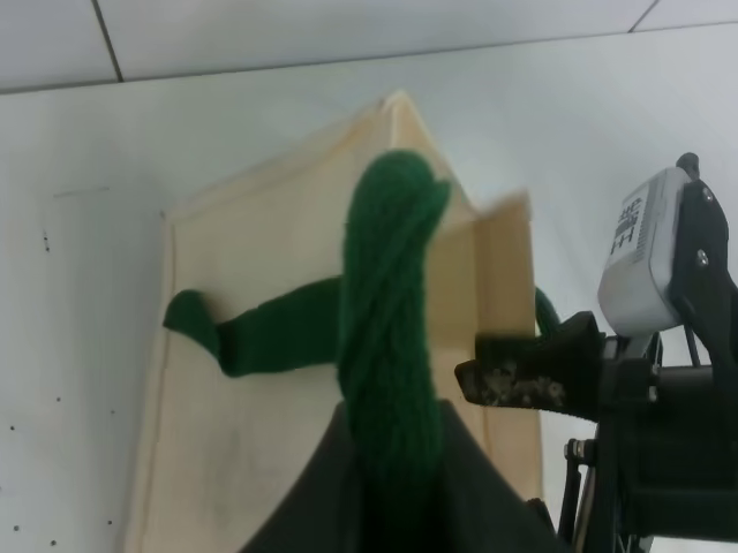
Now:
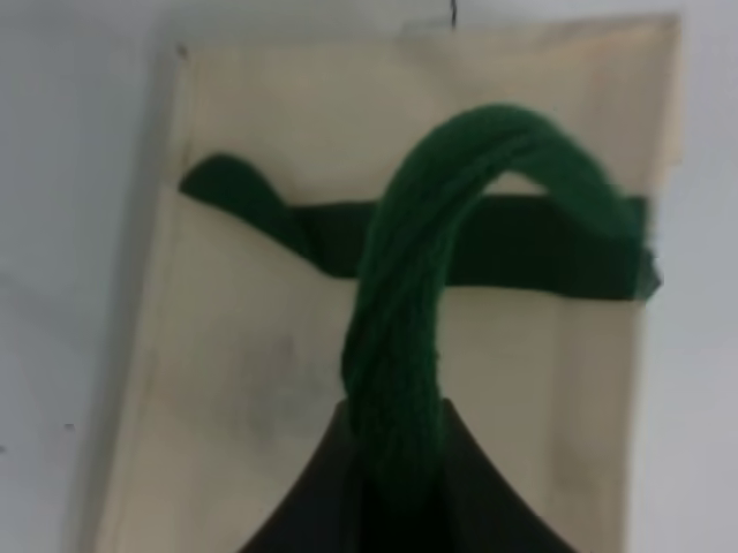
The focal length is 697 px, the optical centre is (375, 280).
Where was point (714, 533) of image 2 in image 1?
out of view
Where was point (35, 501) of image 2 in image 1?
out of view
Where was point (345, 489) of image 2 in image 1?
on the gripper
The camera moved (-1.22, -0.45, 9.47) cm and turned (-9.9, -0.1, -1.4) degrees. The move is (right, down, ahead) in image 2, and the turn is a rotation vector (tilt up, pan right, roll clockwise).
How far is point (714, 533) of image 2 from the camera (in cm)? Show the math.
Same point in image 1: out of view, so can't triangulate
Depth by eye ~ 40.3 cm
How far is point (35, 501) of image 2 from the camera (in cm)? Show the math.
Same point in image 1: out of view, so can't triangulate
Depth by eye ~ 35.7 cm
